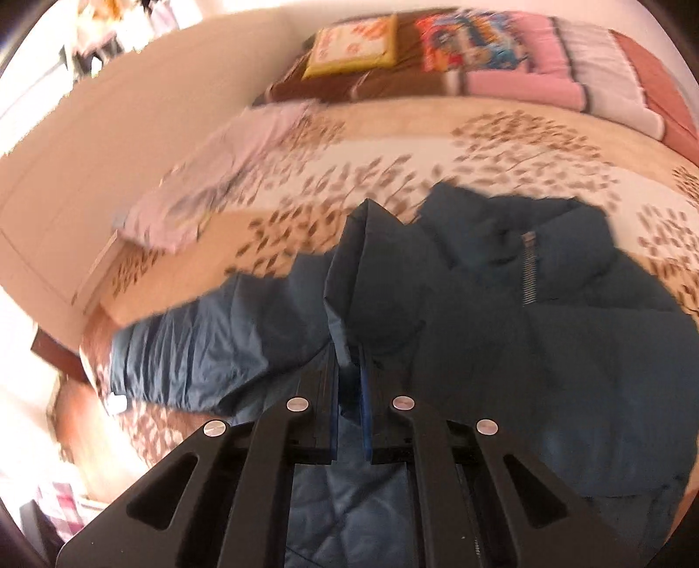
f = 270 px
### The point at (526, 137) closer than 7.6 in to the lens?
No.

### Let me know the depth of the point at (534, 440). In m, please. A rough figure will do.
0.14 m.

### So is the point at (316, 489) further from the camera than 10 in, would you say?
No.

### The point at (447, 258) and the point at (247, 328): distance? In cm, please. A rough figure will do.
22 cm.

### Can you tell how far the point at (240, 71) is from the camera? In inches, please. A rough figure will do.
32 in.

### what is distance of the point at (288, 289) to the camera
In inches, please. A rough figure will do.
12 in.

